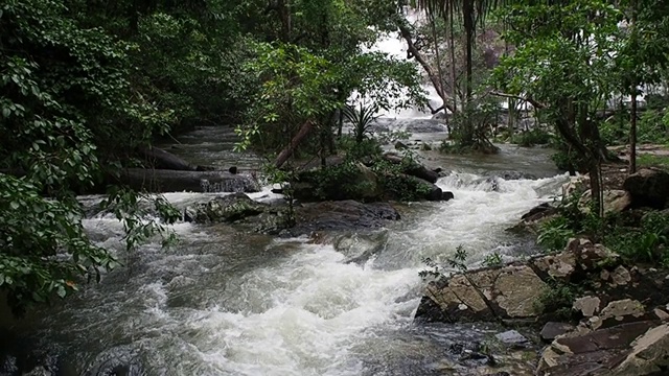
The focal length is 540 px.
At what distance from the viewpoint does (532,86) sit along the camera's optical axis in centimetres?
637

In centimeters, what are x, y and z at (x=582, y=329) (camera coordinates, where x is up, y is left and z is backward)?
(-134, -235, -509)

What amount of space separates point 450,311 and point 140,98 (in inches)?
168

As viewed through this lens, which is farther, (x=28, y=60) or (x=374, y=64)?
(x=374, y=64)

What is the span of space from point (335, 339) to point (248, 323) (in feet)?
3.47

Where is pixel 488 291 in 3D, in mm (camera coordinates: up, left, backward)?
(-1193, -1769, -6184)

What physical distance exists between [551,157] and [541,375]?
43.2 ft

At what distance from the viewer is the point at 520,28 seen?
7695 mm

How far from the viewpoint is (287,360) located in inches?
210

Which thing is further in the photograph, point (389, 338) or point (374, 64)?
point (374, 64)

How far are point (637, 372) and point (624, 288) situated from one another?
208 cm

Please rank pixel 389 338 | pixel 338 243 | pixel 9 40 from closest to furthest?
pixel 9 40 < pixel 389 338 < pixel 338 243

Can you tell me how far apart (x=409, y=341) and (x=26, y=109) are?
4140mm

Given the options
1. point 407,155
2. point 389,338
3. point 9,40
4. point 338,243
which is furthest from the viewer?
point 407,155

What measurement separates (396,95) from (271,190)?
152 inches

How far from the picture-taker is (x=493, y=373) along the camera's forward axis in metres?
4.80

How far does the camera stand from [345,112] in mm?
13289

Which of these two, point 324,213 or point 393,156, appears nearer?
point 324,213

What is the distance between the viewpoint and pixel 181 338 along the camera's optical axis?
577 cm

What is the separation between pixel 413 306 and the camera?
255 inches

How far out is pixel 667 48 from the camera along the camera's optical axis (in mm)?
5176

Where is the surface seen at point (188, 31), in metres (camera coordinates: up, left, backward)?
(2.46, 2.30, -8.48)

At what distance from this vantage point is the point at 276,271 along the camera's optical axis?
25.5 ft
